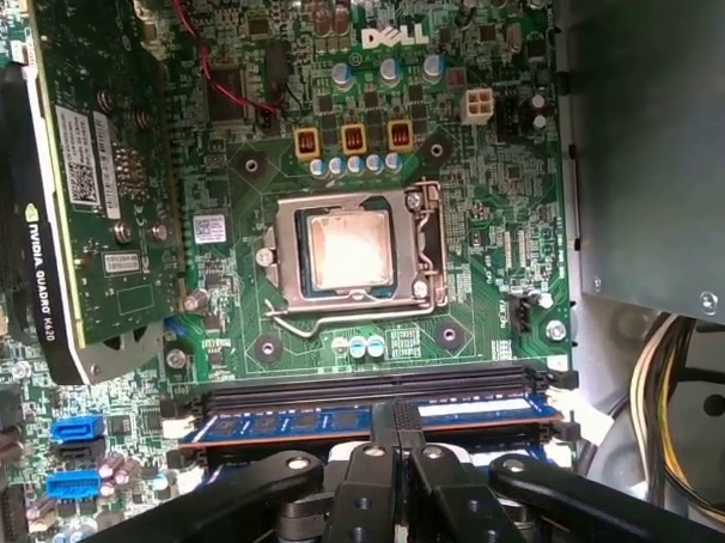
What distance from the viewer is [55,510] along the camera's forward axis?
0.655 feet

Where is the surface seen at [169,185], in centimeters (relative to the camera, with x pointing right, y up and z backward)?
(-7.6, 3.4, -18.4)

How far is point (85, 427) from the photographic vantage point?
0.628 feet

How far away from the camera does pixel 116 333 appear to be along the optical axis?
0.460 feet

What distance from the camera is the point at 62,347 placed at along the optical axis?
126mm

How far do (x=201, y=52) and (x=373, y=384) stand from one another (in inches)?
5.95

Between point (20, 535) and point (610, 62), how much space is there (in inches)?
11.94

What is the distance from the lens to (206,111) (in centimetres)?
19.1

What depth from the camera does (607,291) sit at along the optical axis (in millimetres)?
182

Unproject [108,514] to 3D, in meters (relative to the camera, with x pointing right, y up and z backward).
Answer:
(-0.110, -0.105, -0.199)

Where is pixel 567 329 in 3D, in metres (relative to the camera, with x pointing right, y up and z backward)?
(0.084, -0.024, -0.195)

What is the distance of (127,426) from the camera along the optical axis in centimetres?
19.8

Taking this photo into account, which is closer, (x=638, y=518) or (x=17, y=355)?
(x=638, y=518)

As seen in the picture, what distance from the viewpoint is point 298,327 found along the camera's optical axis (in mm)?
195

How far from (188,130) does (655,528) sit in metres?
0.194

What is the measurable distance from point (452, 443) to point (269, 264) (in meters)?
0.099

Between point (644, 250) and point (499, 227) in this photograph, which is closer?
point (644, 250)

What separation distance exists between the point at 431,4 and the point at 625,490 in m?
0.225

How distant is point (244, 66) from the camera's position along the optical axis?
0.190 m

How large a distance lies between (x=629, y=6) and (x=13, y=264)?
0.805ft

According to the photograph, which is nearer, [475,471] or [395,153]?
[475,471]

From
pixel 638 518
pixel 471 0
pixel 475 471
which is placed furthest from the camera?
pixel 471 0

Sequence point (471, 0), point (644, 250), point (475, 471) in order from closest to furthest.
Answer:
point (475, 471) < point (644, 250) < point (471, 0)
